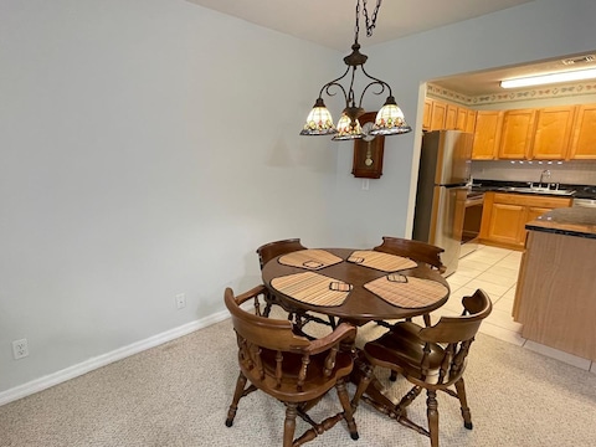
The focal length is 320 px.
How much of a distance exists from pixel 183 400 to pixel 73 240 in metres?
1.17

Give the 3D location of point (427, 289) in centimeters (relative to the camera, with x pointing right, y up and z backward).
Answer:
(66, -34, -172)

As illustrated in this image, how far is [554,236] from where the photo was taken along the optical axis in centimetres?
253

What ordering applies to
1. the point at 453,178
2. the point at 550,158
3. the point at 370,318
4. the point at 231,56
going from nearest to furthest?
1. the point at 370,318
2. the point at 231,56
3. the point at 453,178
4. the point at 550,158

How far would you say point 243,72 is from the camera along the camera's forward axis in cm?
258

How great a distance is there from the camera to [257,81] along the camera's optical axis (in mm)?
2688

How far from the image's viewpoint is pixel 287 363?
1533mm

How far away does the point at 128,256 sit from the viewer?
211cm

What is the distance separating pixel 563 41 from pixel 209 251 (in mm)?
2857

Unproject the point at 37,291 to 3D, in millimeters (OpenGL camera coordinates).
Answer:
(-1539, -399, -1736)

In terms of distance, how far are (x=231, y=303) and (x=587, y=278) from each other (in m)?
2.53

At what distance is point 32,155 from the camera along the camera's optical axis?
1.63m

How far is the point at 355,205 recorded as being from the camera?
3551mm

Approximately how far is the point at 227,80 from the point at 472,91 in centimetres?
439

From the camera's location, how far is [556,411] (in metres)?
1.97

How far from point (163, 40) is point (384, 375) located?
268 centimetres

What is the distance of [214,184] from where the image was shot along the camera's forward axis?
8.27 feet

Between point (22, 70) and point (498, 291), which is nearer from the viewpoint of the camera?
point (22, 70)

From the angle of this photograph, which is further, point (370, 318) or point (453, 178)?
point (453, 178)

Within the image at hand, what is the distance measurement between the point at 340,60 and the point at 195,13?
1.69 meters

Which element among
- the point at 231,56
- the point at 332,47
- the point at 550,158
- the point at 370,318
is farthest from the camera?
the point at 550,158

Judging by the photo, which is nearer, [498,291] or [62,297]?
[62,297]

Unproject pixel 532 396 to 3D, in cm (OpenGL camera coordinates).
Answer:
(140, -105, -209)
